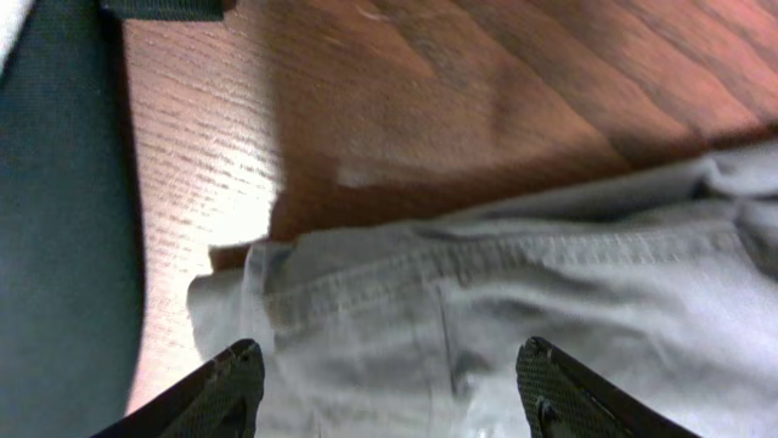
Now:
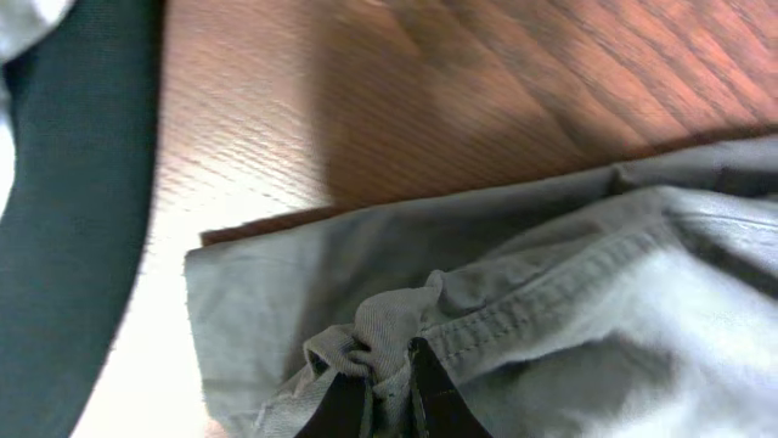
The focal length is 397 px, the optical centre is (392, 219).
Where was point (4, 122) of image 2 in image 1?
out of view
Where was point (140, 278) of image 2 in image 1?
[144, 338]
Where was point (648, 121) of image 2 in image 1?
[723, 126]
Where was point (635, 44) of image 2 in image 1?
[714, 32]
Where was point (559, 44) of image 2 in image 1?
[612, 43]
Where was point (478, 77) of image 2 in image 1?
[508, 94]
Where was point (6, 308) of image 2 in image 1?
[13, 381]
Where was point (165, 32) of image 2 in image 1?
[126, 79]
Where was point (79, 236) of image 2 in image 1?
[71, 309]
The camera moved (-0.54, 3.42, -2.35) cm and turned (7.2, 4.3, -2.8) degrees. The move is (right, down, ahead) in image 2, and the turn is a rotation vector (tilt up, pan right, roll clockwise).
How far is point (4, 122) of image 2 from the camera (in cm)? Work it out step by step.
In image 1: out of view, so can't triangulate
Estimated depth ≈ 12.4 cm
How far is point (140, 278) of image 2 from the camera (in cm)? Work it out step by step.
In image 1: (144, 338)
Lens distortion: small
With the camera's turn undone = (144, 338) rotated by (-7.2, -4.3, 2.8) degrees = (80, 389)
Shift in y = 389 - 278 = 111 px
Pixels from centre = 389 - 219 = 170 px
Depth = (focal length * move down - pixels from centre * move ahead) / shift = (397 * 3.42 - 170 * (-2.35)) / 111 = (1357.74 - (-399.5)) / 111 = 1757.24 / 111 = 15.8 cm
